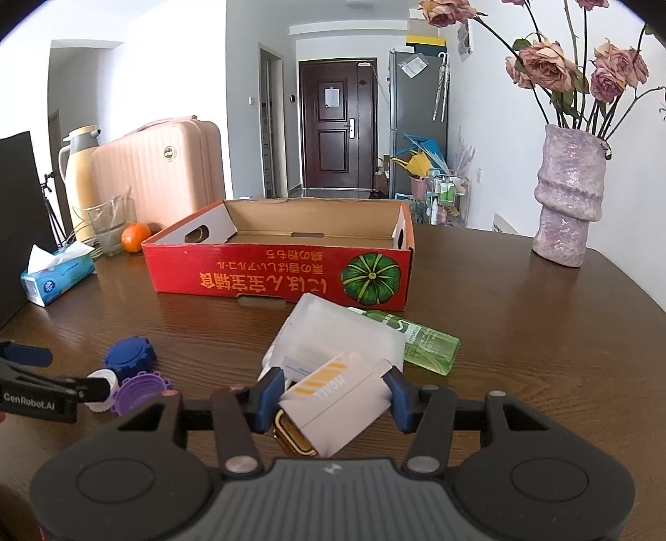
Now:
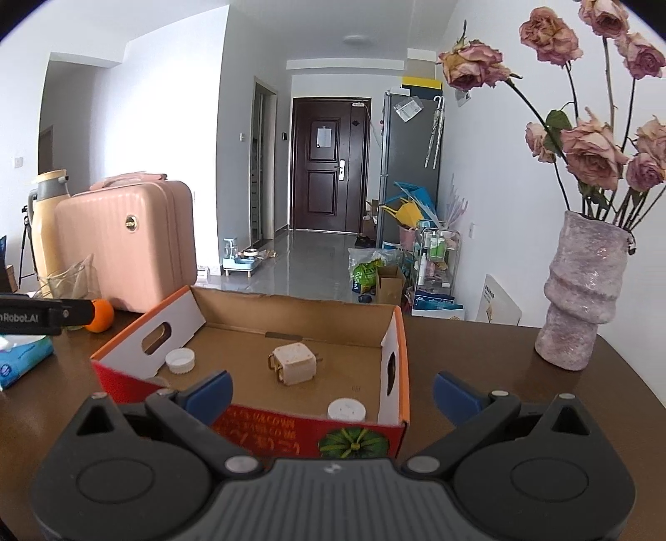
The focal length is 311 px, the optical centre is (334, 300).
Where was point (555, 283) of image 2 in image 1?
[543, 185]
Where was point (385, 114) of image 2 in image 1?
[391, 71]
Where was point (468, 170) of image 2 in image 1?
[474, 120]
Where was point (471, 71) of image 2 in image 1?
[443, 11]
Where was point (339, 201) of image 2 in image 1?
[351, 159]
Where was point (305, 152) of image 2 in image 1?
[314, 112]
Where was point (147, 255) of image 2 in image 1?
[184, 178]
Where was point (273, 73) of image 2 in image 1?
[276, 38]
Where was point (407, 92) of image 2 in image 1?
[411, 49]
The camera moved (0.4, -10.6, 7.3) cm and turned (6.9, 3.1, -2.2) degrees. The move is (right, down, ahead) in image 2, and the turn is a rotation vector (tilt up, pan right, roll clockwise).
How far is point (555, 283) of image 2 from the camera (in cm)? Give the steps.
Match in image 1: (543, 185)
Lens distortion: too large to triangulate
Depth ≈ 39.2 cm
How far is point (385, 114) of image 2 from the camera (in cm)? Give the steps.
Match in image 1: (391, 71)
Lens distortion: too large to triangulate
Depth ≈ 250.1 cm
